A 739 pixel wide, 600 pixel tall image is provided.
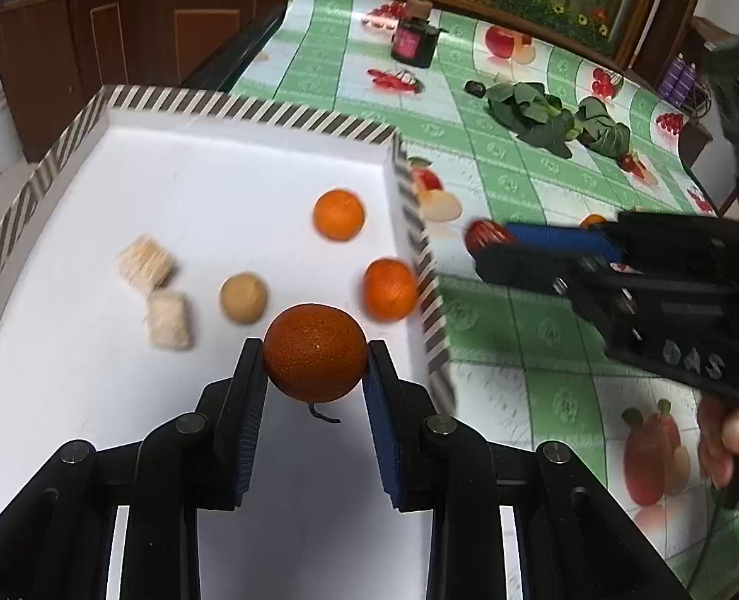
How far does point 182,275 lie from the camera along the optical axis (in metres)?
0.186

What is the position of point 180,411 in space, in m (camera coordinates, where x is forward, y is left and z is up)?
(0.151, 0.080, -0.051)

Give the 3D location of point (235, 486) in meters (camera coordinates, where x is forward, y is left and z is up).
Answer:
(0.068, 0.025, -0.038)

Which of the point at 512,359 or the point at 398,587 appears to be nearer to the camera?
the point at 398,587

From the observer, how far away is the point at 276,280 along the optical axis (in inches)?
7.96

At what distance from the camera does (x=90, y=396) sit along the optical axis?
0.450ft

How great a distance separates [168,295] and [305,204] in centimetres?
11.5

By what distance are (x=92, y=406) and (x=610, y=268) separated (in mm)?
212

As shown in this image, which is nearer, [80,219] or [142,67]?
[80,219]

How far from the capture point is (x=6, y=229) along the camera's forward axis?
12.6 cm

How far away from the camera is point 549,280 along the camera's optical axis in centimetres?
13.3

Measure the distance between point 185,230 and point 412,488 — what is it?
188 mm

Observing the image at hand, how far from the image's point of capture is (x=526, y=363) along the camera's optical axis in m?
0.219

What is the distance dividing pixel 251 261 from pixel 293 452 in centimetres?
10.5

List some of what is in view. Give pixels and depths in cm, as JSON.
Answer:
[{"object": "dark jar", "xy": [413, 38], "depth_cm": 40.5}, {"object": "brown round fruit", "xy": [244, 297], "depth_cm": 17.0}]

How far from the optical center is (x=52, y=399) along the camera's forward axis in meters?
0.128

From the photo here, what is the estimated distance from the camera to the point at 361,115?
1.090ft

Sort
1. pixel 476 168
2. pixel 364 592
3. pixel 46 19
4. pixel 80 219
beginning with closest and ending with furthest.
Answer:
pixel 364 592
pixel 80 219
pixel 476 168
pixel 46 19
